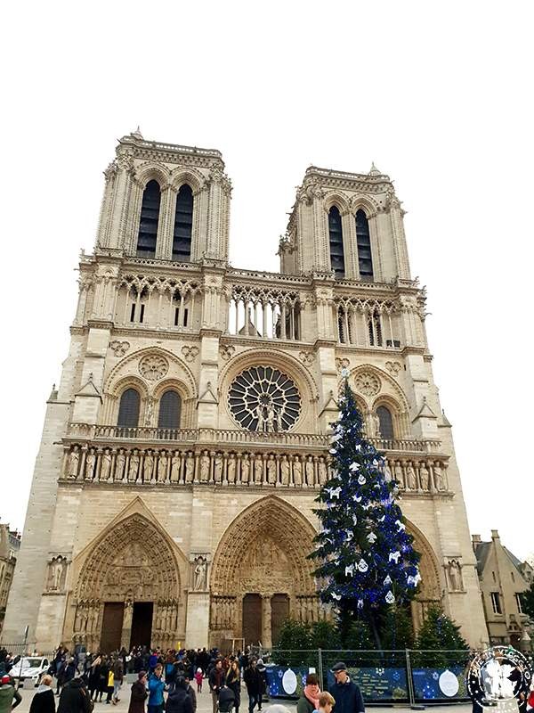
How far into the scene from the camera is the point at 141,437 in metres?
23.9

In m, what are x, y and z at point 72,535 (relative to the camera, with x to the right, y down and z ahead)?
(-7.52, 6.90, 21.06)

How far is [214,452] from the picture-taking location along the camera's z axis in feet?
77.4

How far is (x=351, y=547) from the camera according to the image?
15.9m

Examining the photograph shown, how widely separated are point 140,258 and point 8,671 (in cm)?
1967

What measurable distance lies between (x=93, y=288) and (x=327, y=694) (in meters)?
25.9

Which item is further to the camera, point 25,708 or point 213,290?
point 213,290

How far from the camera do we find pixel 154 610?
21531mm

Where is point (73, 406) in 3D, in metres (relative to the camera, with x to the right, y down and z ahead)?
(-8.57, 2.23, 24.11)

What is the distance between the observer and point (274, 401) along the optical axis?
90.3ft

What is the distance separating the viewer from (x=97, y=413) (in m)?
23.9

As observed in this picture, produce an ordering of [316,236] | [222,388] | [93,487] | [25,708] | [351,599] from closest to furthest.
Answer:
[25,708]
[351,599]
[93,487]
[222,388]
[316,236]

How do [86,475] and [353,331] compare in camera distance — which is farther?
[353,331]

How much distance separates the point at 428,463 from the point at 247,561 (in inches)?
375

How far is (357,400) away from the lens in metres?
27.7

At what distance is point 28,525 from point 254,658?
1239 centimetres

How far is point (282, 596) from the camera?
2314cm

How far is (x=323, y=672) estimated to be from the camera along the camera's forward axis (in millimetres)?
12109

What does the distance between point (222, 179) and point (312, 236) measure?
249 inches

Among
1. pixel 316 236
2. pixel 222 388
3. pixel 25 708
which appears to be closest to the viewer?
pixel 25 708

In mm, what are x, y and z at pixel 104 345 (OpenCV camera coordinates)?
(-7673, -526, 25719)

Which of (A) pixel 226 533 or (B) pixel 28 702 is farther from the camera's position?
(A) pixel 226 533

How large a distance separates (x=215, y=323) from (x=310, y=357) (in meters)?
5.20
